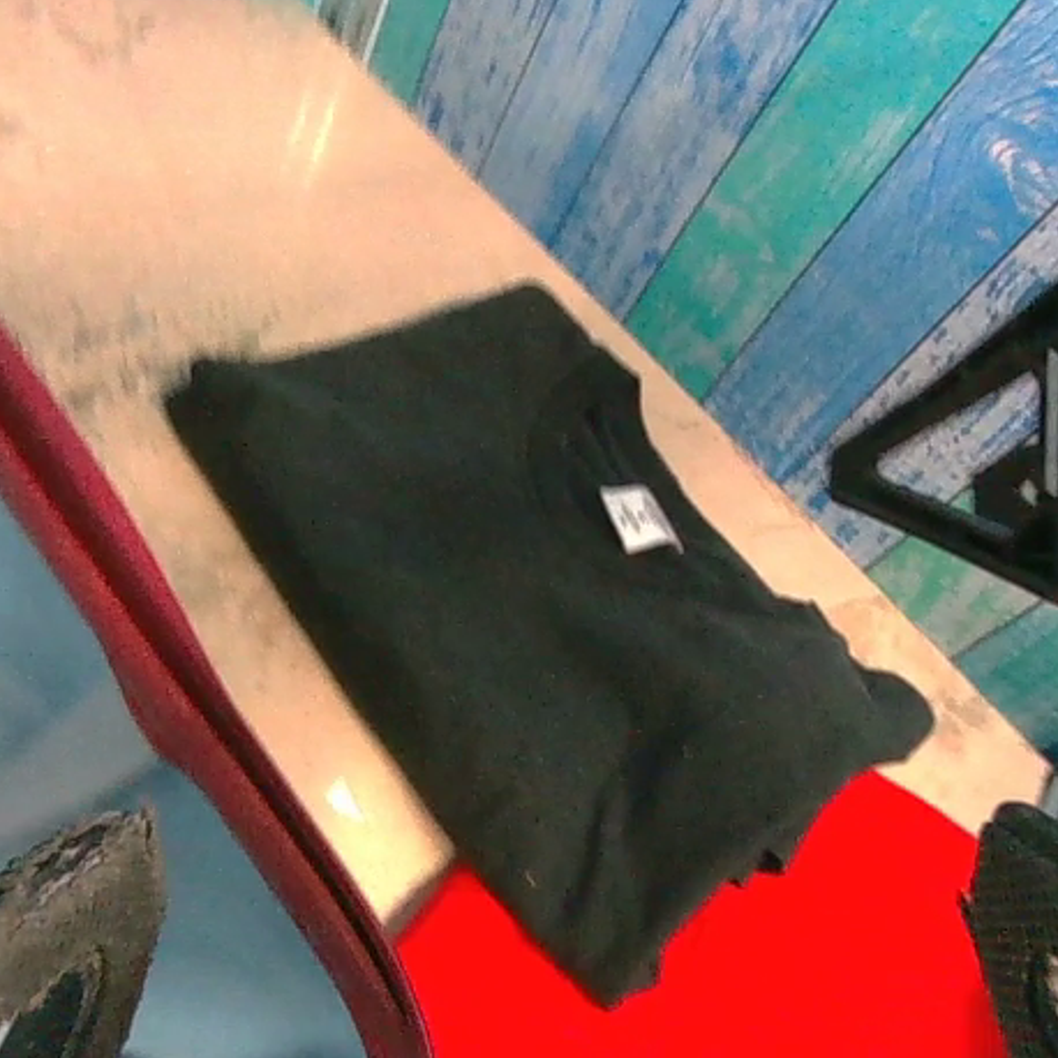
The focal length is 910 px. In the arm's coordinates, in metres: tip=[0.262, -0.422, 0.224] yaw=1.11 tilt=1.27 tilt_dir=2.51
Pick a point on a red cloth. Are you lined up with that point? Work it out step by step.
Red cloth: at (823, 978)
Where the gripper would land if lowered vertically: below the image
Error right in the image ≈ 0.214 m
Error up in the image ≈ 0.071 m
Image right, in the arm's axes = (cos(yaw), sin(yaw)) = (cos(1.11), sin(1.11)) = (0.445, 0.896)
Image up, in the arm's axes = (-sin(yaw), cos(yaw)) = (-0.896, 0.445)
Move = error right · image right + error up · image up = 0.214 · (0.445, 0.896) + 0.071 · (-0.896, 0.445) = (0.032, 0.223) m
Target = tip + move = (0.262, -0.422) + (0.032, 0.223) = (0.294, -0.199) m
Length of the move = √(0.032² + 0.223²) = 0.225 m
Lined up (within 0.02 m)? 0.225 ≥ 0.02, so no
